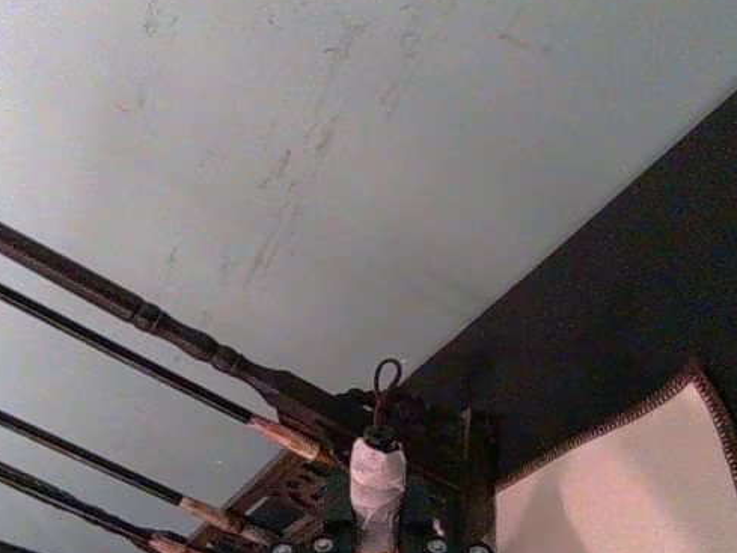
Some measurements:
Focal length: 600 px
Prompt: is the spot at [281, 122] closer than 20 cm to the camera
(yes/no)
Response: no

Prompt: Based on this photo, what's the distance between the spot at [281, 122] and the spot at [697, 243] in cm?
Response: ~24.4 cm

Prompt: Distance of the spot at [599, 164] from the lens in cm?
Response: ~36.5 cm

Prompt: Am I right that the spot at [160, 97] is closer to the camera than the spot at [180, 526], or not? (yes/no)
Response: yes

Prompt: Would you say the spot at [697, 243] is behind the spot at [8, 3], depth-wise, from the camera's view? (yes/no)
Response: no

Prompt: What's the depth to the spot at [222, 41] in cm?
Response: ~34.9 cm

